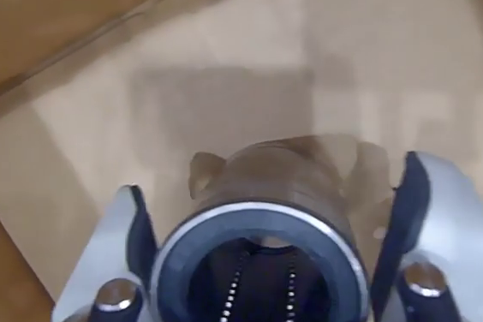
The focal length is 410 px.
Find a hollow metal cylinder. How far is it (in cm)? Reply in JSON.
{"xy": [241, 289], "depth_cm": 12.0}
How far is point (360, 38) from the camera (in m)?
0.142
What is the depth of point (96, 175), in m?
0.160
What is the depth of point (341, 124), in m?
0.150
